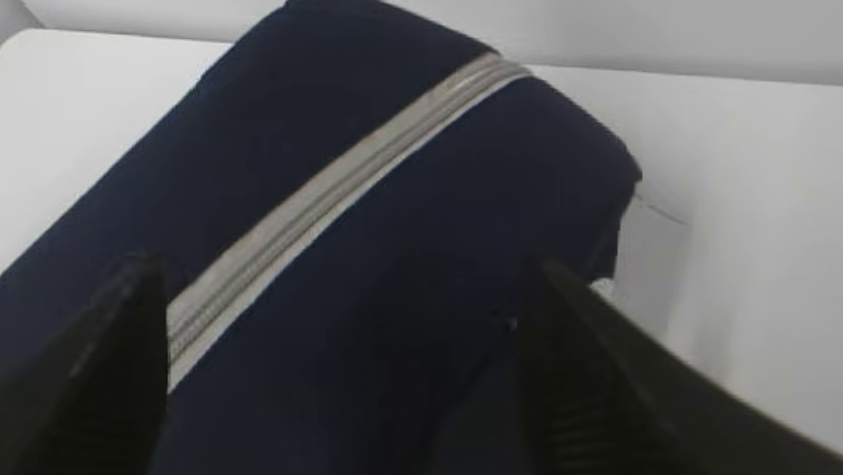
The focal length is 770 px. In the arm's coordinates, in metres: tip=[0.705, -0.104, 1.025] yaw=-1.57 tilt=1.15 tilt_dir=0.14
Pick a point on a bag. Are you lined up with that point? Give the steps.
Bag: at (358, 322)
Going straight down, the gripper lands at: (420, 441)
Gap right in the picture ≈ -0.009 m
Gap up in the picture ≈ 0.023 m
Picture right, in the arm's axes = (cos(yaw), sin(yaw)) = (cos(-1.57), sin(-1.57)) = (0.001, -1.000)
Picture up, in the arm's axes = (-sin(yaw), cos(yaw)) = (1.000, 0.001)
Move = gap right × picture right + gap up × picture up = -0.009 × (0.001, -1.000) + 0.023 × (1.000, 0.001) = (0.023, 0.009) m
New position = tip + move = (0.705, -0.104) + (0.023, 0.009) = (0.728, -0.095) m
Distance to move = √(0.023² + 0.009²) = 0.025 m
Lined up (within 0.02 m)? 0.025 ≥ 0.02, so no
